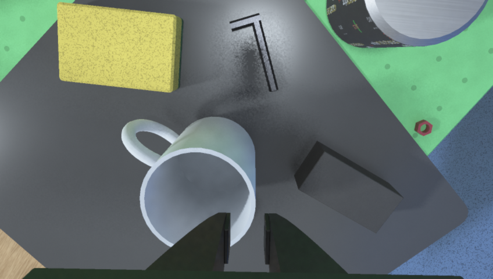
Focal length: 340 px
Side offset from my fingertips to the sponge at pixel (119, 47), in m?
0.106 meters to the left

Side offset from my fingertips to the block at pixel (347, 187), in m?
0.087 meters to the right

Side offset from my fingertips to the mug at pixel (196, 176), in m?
0.052 meters to the left

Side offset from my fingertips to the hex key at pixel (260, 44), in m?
0.010 meters to the right

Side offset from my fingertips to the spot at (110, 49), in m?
0.114 meters to the left

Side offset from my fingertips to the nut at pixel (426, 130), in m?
0.167 meters to the right

